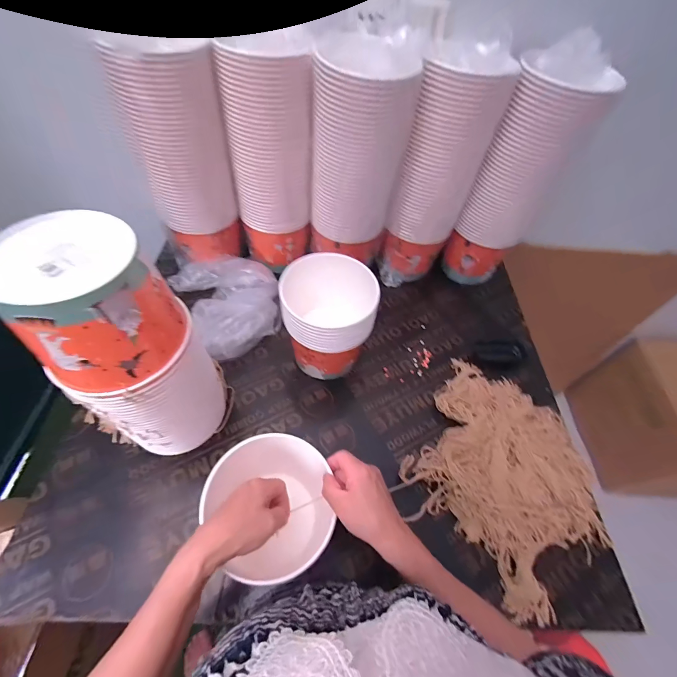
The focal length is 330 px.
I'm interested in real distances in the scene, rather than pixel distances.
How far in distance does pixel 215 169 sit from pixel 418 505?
697 millimetres

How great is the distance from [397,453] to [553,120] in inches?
22.83

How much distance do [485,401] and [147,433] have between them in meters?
0.562

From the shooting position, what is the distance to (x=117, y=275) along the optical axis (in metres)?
0.300

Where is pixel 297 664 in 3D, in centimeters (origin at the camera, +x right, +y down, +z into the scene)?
(-2.6, 21.1, 21.1)

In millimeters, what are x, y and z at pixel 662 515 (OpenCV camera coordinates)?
(1304, 711, 1316)

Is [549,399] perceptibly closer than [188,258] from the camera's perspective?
Yes

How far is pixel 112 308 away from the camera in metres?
0.306

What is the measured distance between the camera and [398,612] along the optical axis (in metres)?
0.261

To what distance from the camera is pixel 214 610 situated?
1.465 feet

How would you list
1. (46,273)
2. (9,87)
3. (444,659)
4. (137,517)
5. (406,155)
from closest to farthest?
(444,659)
(46,273)
(137,517)
(406,155)
(9,87)

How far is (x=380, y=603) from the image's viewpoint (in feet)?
0.934

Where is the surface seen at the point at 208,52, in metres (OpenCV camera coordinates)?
(-0.195, -0.429, 0.490)

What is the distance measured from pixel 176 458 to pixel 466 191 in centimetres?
74.1

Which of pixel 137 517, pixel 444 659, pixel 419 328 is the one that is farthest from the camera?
pixel 419 328

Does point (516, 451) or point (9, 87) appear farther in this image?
point (9, 87)

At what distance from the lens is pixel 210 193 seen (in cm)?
63.8

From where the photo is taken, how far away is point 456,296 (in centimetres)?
82.5

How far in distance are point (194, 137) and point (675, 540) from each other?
2101 millimetres

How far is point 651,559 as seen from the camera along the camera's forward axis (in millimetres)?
1384

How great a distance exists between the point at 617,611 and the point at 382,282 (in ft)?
2.304

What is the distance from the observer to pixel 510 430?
0.565 meters

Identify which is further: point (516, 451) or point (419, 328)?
point (419, 328)
